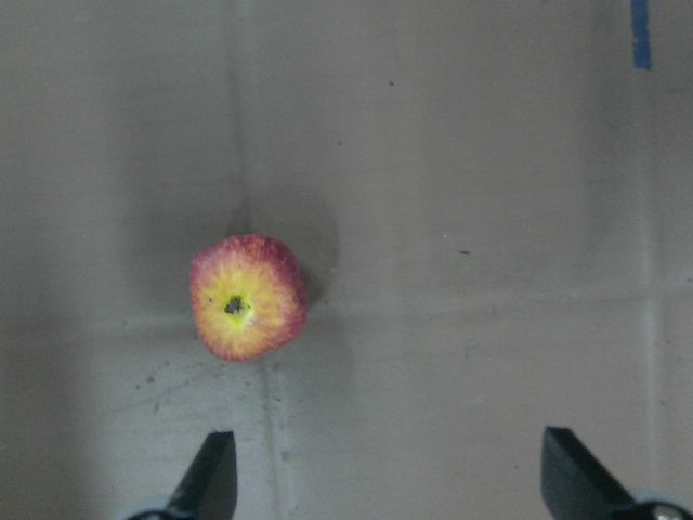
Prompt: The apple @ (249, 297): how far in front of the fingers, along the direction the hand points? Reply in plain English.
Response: Measured along the approach axis, the fingertips are short of the apple @ (249, 297) by 3.9 inches.

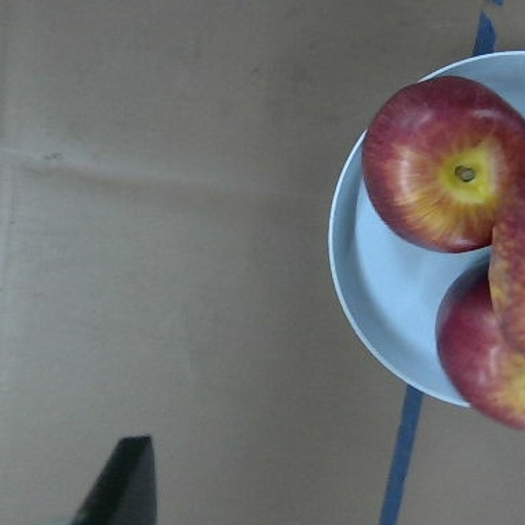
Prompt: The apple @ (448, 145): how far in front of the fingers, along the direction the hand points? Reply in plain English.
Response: Measured along the approach axis, the fingertips are short of the apple @ (448, 145) by 4.1 inches.

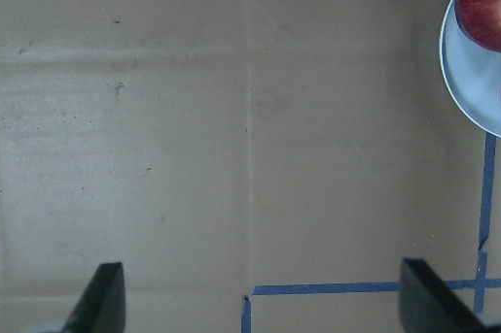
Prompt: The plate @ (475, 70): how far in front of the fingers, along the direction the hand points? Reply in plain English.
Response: Measured along the approach axis, the fingertips are short of the plate @ (475, 70) by 10.3 inches.

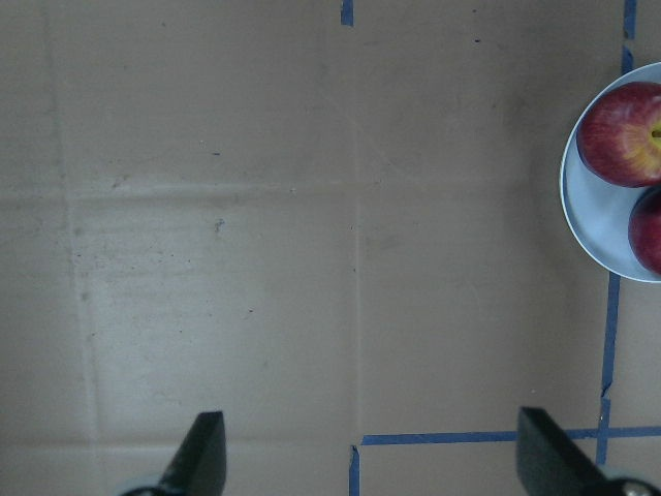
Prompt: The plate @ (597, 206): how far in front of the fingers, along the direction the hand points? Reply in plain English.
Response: Measured along the approach axis, the fingertips are short of the plate @ (597, 206) by 10.3 inches.

